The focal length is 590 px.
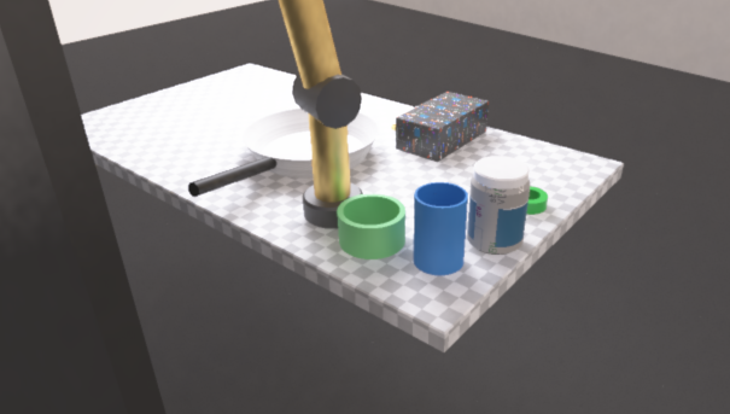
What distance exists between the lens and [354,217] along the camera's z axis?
823 mm

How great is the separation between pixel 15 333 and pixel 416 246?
1.431ft

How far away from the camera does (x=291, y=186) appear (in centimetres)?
94.9

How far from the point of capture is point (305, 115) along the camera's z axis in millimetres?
1133

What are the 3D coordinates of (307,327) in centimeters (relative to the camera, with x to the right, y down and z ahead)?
(-17.3, 36.0, 176.3)

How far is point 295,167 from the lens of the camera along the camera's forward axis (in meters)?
0.948

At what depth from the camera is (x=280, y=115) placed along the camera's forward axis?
43.94 inches

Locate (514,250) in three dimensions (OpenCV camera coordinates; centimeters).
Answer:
(19.5, 5.6, 76.4)

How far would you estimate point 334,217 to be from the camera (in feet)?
2.696

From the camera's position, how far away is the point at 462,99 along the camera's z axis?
109.8 centimetres

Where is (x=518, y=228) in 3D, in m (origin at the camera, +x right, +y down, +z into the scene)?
(0.195, 0.028, 0.749)

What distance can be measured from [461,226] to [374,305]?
14.2cm

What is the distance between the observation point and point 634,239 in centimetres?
211.5

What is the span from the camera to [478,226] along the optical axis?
755mm
